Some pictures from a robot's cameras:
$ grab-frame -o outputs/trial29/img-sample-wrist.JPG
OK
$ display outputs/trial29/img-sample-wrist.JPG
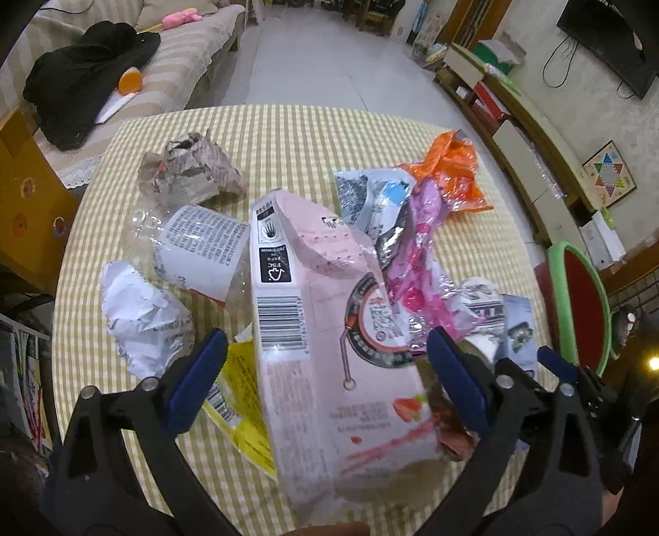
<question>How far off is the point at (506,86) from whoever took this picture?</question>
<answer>about 94.0 centimeters</answer>
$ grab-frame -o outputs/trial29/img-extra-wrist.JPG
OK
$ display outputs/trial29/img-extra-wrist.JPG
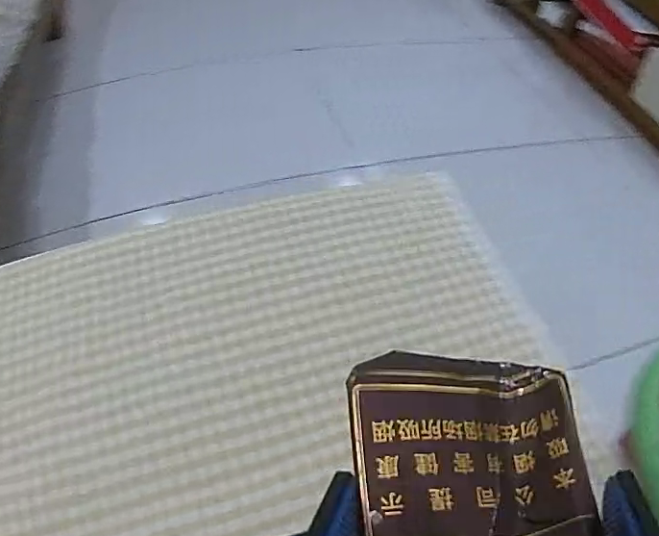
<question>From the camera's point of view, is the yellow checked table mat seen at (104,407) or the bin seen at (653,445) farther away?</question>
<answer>the yellow checked table mat</answer>
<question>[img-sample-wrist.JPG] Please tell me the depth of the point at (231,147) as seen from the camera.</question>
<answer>about 23.3 centimeters</answer>
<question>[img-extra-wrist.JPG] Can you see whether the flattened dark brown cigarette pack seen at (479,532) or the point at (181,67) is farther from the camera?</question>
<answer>the point at (181,67)</answer>
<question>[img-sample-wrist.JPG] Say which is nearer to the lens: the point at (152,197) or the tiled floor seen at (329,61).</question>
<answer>the point at (152,197)</answer>
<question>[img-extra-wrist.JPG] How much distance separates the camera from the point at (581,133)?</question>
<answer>about 138.4 centimeters</answer>
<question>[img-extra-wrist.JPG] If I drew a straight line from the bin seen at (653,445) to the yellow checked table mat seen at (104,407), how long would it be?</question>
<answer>about 31.8 centimeters</answer>
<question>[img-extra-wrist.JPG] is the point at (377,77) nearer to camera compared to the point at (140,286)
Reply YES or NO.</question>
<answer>NO</answer>
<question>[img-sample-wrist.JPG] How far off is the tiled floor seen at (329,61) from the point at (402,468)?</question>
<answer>about 187.7 centimeters</answer>
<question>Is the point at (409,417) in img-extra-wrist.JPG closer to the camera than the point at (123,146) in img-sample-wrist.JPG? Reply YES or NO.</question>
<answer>YES</answer>
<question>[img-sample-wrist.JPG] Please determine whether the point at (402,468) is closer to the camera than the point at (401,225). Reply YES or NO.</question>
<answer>YES</answer>
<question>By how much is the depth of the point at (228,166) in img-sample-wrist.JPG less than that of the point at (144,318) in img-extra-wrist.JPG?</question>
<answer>19.8 centimeters</answer>
